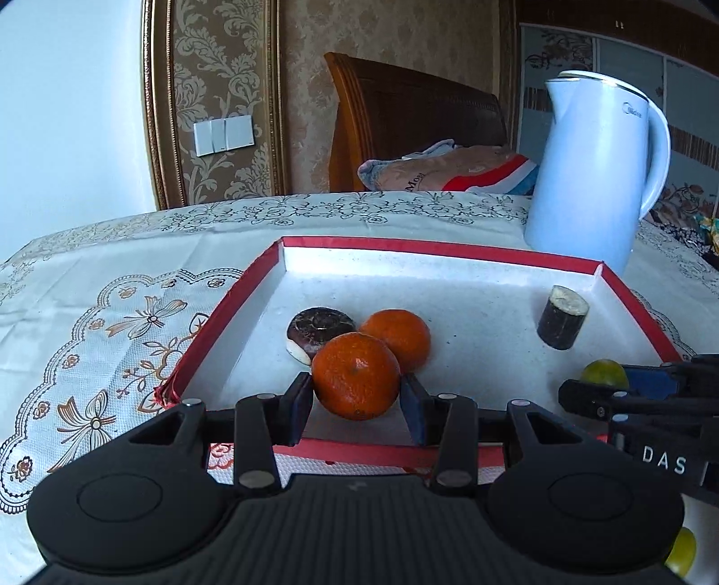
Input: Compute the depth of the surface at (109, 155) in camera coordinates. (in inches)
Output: 23.1 in
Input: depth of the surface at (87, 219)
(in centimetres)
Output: 62.2 cm
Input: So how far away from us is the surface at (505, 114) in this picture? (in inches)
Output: 95.0 in
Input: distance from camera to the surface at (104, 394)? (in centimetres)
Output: 17.3 cm
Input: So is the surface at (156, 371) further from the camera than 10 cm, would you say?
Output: yep
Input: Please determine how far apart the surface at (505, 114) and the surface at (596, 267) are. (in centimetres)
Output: 287.7 cm
